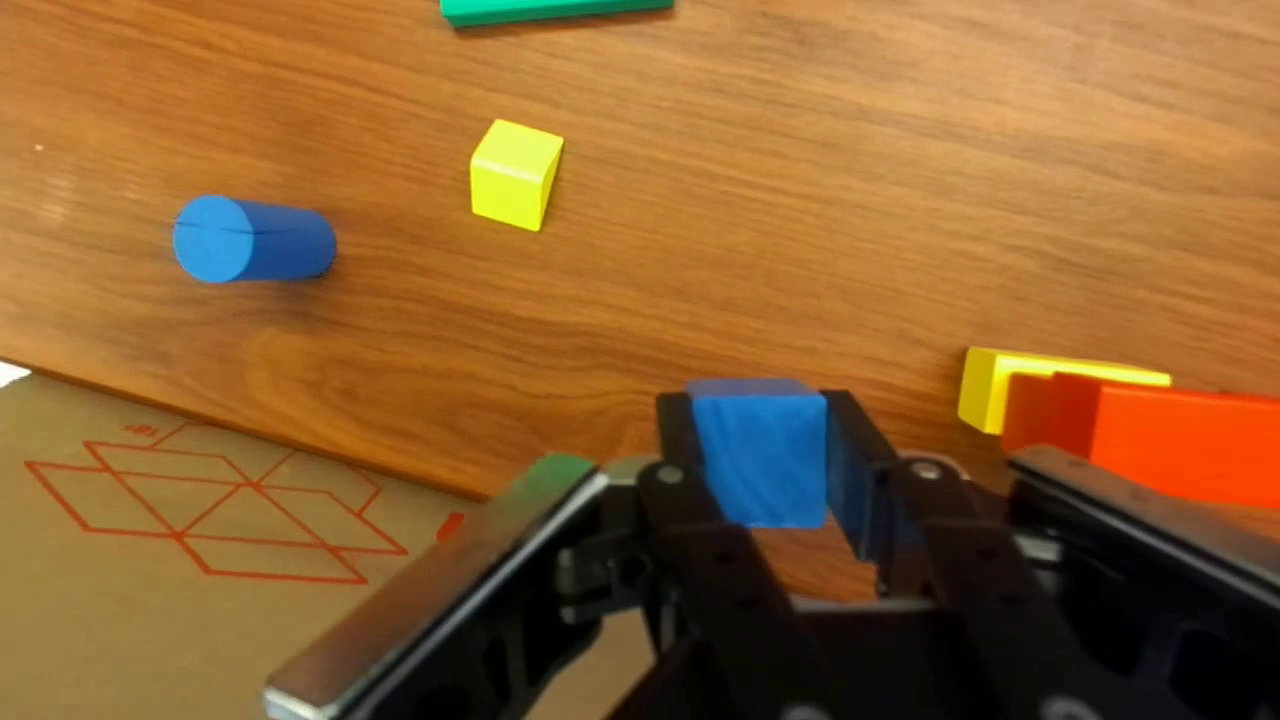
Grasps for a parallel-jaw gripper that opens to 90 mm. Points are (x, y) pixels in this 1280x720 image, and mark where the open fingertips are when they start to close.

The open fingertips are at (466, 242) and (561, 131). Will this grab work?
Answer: No

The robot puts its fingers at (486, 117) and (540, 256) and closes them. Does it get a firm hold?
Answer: No

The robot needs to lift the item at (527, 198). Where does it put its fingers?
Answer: [[456, 159], [578, 193]]

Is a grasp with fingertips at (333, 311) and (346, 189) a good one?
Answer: No

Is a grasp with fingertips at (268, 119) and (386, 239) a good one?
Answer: No

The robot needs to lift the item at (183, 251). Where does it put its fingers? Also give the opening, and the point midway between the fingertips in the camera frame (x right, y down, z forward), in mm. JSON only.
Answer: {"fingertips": [[265, 309], [266, 176]], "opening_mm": 50, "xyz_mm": [-143, -45, 281]}

